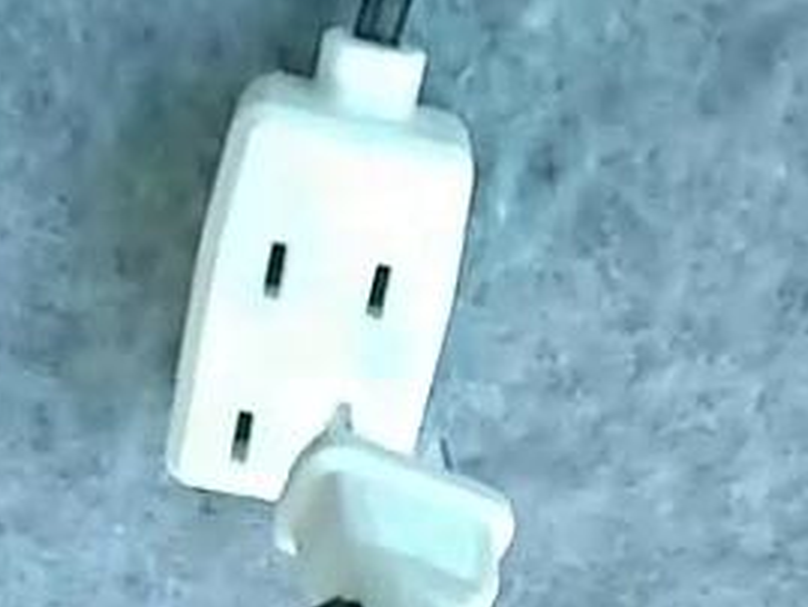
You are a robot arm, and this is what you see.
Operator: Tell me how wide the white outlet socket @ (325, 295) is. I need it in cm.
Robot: 2.9 cm.
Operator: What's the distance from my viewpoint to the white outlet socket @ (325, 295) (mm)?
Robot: 155 mm.
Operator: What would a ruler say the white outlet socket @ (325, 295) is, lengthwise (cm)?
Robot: 5.4 cm.
